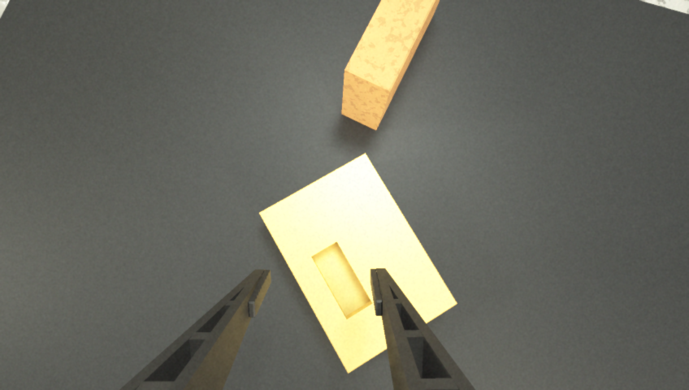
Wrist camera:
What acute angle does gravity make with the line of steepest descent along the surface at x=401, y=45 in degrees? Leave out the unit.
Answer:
90
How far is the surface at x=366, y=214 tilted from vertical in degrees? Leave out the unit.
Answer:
90
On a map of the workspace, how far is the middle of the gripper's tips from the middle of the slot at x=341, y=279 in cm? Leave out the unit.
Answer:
1.0
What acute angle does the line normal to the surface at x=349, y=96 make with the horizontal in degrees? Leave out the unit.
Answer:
0
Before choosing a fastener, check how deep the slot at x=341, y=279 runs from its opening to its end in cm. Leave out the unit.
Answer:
1.0
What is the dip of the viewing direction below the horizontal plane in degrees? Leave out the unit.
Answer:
80
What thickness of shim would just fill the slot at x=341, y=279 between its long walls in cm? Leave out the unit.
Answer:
1.5
